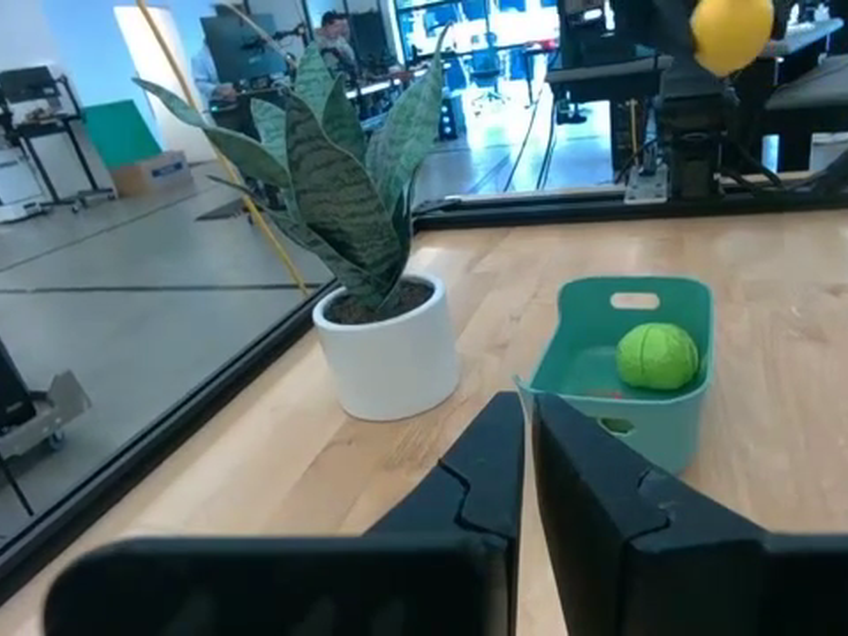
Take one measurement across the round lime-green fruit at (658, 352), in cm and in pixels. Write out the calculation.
Real size ~ 4.2 cm
Edge pixels: (658, 324), (658, 389)
Size in the image = 389 - 324 = 65 px
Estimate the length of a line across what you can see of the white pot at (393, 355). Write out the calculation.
Real size ~ 8.8 cm
Edge pixels: (329, 361), (453, 336)
Size in the image = sqrt((453 - 329)**2 + (361 - 336)**2) = 126 px
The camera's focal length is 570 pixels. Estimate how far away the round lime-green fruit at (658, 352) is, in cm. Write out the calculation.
Depth = focal length * real size / size in the image = 570 * 4.2 / 65 = 36.8 cm
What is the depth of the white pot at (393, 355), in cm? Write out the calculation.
Depth = focal length * real size / size in the image = 570 * 8.8 / 126 = 39.8 cm
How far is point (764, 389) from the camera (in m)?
0.37
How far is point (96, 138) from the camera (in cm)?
512.3
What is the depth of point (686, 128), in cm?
65.1
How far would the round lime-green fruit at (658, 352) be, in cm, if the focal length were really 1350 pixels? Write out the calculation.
Depth = focal length * real size / size in the image = 1350 * 4.2 / 65 = 87.2 cm
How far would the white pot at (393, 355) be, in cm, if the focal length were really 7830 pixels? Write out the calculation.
Depth = focal length * real size / size in the image = 7830 * 8.8 / 126 = 546.9 cm
